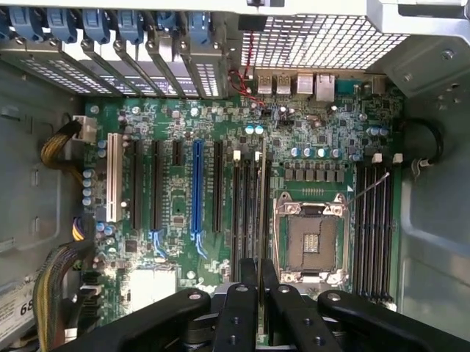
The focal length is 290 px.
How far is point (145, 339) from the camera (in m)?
0.081
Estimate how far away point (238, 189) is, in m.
0.290
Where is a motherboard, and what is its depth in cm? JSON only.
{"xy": [200, 186], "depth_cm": 28.6}
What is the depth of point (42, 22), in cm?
17.2
